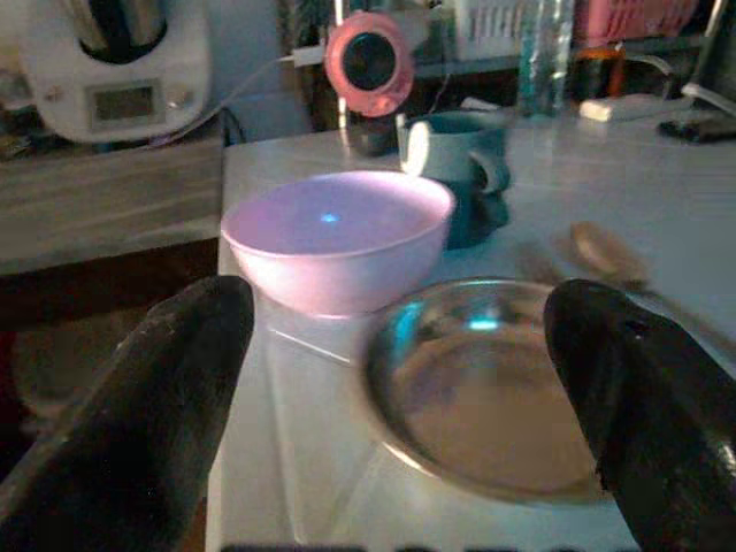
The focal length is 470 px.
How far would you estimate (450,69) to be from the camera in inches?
30.14

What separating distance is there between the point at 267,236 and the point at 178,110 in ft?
1.778

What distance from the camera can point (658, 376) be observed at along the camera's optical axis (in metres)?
0.065

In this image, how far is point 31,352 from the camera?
0.902 metres

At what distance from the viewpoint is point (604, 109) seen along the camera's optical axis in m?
0.685

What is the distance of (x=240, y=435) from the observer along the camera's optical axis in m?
0.221

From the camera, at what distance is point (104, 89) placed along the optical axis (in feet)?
2.396

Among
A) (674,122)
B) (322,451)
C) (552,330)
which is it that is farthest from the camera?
(674,122)

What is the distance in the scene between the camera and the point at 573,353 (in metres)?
0.088

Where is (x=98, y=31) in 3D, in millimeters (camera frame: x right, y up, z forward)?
(-425, 382, 725)

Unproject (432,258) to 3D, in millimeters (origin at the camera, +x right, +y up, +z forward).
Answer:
(37, 11, 282)

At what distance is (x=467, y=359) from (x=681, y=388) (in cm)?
19.1

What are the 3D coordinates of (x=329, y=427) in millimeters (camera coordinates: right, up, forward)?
(-20, -71, 221)

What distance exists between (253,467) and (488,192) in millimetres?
218

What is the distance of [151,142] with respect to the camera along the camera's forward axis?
0.727m

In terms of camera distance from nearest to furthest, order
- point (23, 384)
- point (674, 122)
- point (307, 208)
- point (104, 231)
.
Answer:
1. point (307, 208)
2. point (104, 231)
3. point (674, 122)
4. point (23, 384)

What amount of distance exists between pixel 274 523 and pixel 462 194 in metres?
0.241

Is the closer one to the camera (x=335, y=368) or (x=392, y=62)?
(x=335, y=368)

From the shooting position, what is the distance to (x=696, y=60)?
82.6 centimetres

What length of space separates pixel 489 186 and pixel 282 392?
0.608 ft

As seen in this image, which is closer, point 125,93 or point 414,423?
point 414,423

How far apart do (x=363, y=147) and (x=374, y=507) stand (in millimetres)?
495

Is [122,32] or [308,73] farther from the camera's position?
[308,73]
